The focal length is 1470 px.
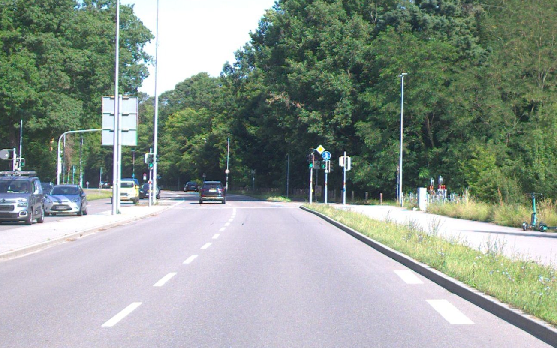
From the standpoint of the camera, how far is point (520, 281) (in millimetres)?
19092

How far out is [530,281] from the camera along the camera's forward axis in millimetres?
19054

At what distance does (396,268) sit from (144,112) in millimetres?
40637

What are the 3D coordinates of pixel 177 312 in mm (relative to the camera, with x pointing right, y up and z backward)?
(-1174, -1608, -17151)

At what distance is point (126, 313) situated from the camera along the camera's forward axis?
1715 cm

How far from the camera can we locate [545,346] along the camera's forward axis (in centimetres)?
1338

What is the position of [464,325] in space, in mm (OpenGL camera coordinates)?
(1952, -1582, -15362)

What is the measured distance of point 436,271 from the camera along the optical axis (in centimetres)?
2324

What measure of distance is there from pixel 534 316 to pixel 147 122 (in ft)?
165

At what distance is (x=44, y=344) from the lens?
13.9 m

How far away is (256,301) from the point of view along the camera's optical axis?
61.0 ft

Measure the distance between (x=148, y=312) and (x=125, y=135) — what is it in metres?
47.7

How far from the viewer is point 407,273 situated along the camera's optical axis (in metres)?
23.7

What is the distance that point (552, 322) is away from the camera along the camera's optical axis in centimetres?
1455

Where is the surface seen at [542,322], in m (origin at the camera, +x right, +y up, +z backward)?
(2.63, -1.47, -14.57)
